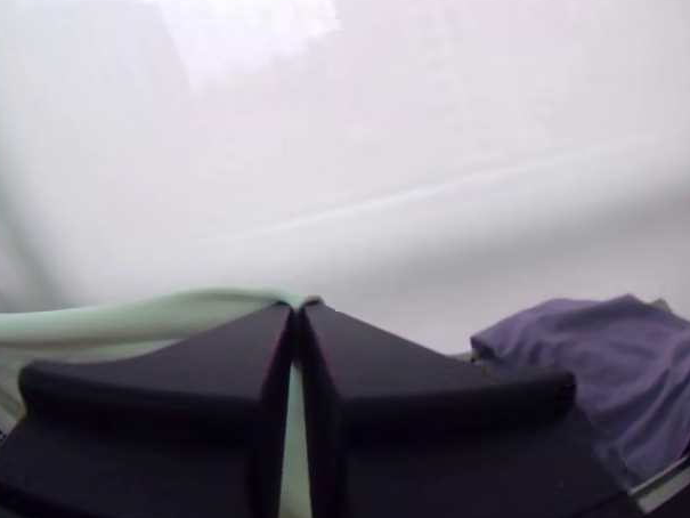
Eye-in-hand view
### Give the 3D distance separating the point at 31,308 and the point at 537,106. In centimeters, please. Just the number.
107.1

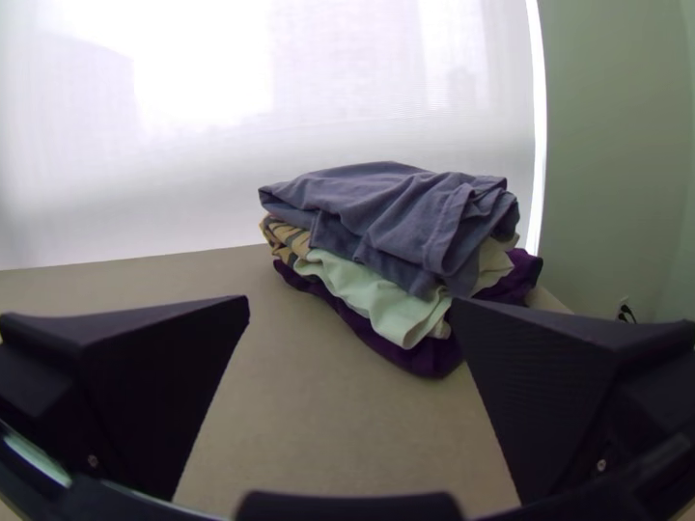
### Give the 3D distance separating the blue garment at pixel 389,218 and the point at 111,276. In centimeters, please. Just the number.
48.4

